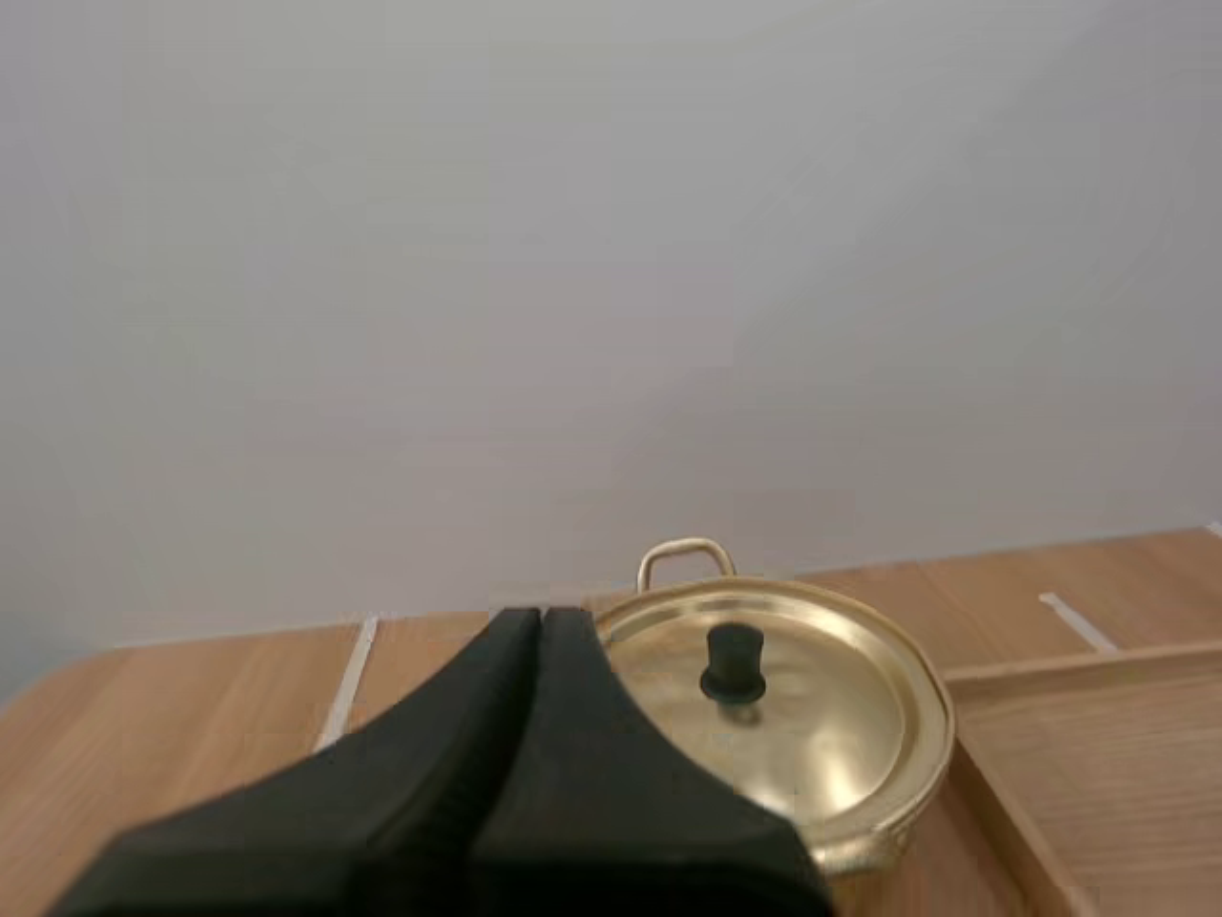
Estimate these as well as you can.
(1) How wide should I open the fingers to get around the black knob? Answer in a sentence.
Solution: A gripper closing on the black knob needs an opening of about 2.0 cm.
(2) Tell me the distance between the camera and the lid at [787, 686]. Answer in a sentence.
Solution: The z-distance from the camera to the lid at [787, 686] is 30.8 cm.
(3) Any idea how far the lid at [787, 686] is from the black knob at [732, 679]? Answer in a sentence.
Solution: The Euclidean distance from the lid at [787, 686] to the black knob at [732, 679] measures 2.6 cm.
(4) If you measured the black knob with a tape, what would you get along its longest side? Answer in a sentence.
Solution: At its longest, the black knob measures roughly 3.2 cm.
